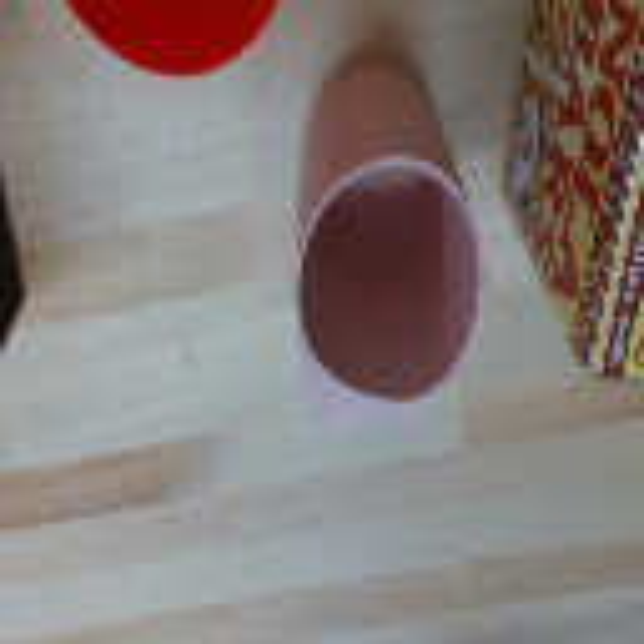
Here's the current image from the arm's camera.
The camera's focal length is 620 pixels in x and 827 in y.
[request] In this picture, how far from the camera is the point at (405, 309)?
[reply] About 28.7 cm.
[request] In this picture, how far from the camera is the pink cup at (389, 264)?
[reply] About 32.3 cm.
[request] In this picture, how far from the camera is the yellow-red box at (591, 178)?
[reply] About 22.7 cm.
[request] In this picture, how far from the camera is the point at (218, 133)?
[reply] About 31.5 cm.
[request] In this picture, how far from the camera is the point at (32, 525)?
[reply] About 40.0 cm.
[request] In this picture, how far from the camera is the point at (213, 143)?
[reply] About 31.7 cm.
